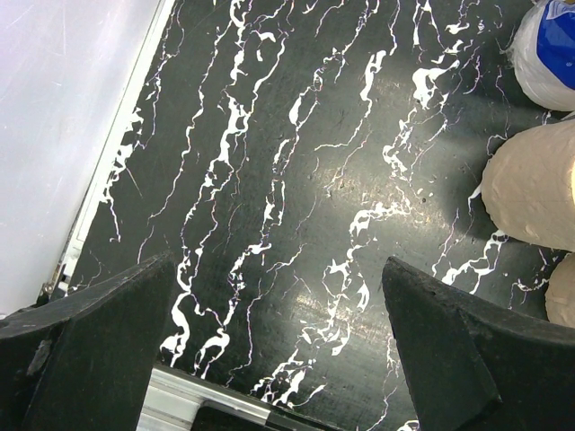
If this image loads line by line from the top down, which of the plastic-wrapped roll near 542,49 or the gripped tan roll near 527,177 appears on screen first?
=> the plastic-wrapped roll
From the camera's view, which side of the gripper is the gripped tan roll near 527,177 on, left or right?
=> right
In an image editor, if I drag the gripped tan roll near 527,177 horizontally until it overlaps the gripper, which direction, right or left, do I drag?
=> left
